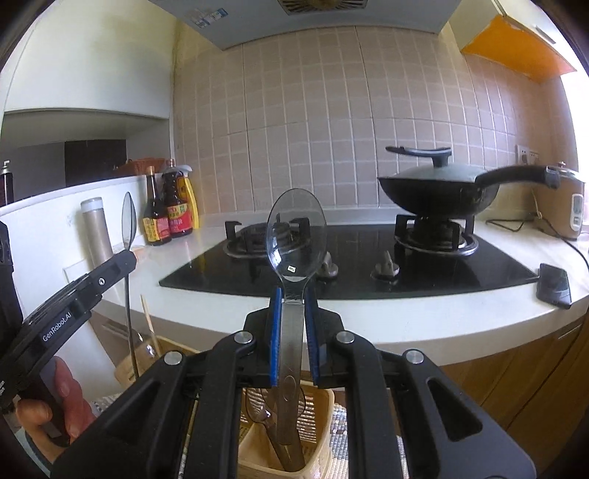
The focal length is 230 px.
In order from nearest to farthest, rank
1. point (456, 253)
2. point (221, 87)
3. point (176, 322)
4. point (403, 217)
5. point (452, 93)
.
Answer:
1. point (176, 322)
2. point (456, 253)
3. point (403, 217)
4. point (452, 93)
5. point (221, 87)

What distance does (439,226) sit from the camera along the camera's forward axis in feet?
1.420

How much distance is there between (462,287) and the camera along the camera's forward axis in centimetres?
26.7

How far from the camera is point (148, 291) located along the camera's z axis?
0.356m

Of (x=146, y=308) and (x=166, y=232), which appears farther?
(x=166, y=232)

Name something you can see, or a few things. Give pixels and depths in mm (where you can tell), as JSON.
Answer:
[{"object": "slatted yellow utensil basket", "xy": [320, 409]}, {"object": "white counter", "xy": [423, 313], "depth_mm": 241}, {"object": "lidded wok", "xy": [437, 192], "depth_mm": 343}, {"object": "black hob", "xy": [368, 254], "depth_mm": 445}]

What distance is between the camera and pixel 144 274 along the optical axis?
17.07 inches

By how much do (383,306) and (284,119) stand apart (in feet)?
2.283

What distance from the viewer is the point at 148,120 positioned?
2.343 feet

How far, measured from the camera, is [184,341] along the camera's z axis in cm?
27.6

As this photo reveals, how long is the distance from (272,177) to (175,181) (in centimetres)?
36.0

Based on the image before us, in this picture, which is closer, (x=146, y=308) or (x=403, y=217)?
(x=146, y=308)

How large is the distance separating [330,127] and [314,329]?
2.451 ft

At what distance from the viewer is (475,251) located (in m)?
0.375

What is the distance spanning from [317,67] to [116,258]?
0.830 metres

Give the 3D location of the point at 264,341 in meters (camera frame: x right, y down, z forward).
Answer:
(-0.011, 0.040, 0.081)

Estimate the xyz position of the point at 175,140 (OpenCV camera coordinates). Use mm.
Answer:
(-519, -432, 825)

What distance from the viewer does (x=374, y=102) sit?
25.06 inches
